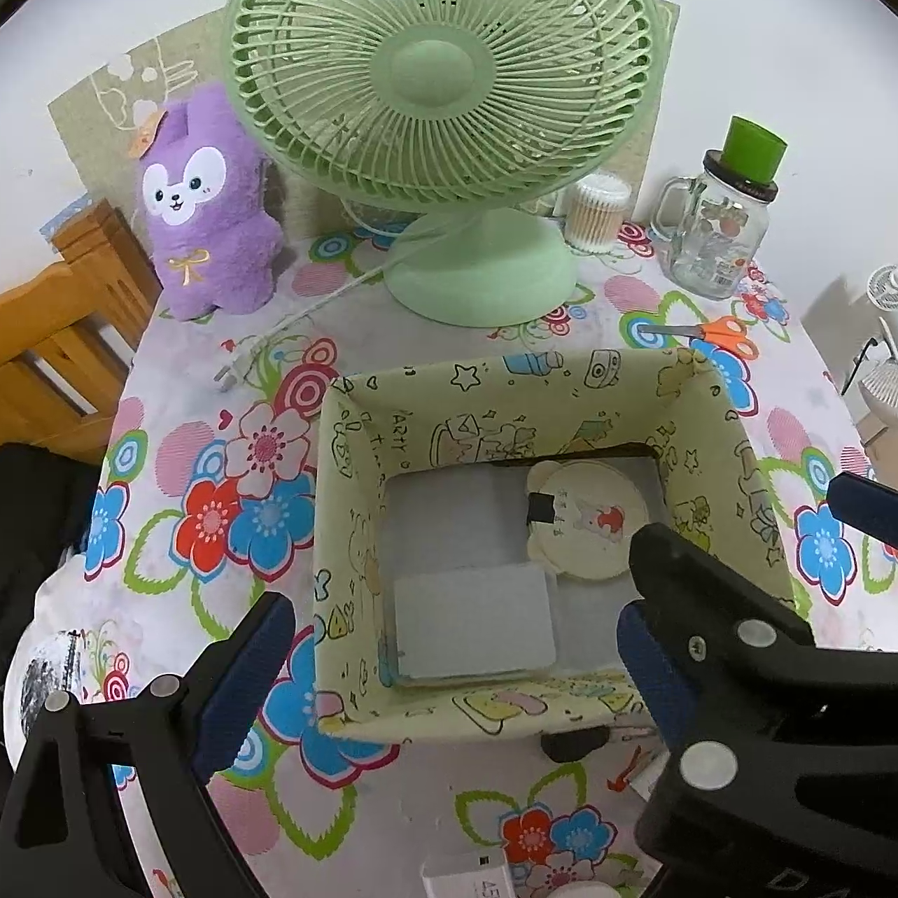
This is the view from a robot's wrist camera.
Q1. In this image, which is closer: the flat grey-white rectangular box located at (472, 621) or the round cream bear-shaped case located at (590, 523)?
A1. flat grey-white rectangular box

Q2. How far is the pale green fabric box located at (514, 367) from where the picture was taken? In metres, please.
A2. 0.188

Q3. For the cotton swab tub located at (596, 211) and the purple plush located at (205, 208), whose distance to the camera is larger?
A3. cotton swab tub

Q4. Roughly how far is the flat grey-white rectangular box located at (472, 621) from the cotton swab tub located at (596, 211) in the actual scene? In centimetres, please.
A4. 36.4

